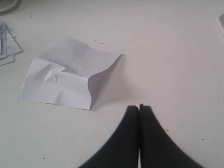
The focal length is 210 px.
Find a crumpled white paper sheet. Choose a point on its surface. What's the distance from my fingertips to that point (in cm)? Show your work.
Where the fingertips would meet: at (139, 120), depth ≈ 12.0 cm
Crumpled white paper sheet: at (69, 72), depth ≈ 29.4 cm
Forward = object depth − fingertip depth = 29.4 − 12.0 = 17.4 cm
Right of the fingertips ≈ -9.5 cm
Down from the fingertips ≈ -2.1 cm
Total distance = √(forward² + right² + down²) = √(17.4² + (-9.5)² + (-2.1)²) = 19.9 cm
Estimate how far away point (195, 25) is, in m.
0.415
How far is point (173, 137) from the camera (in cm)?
24.9
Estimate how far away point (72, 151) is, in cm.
24.0
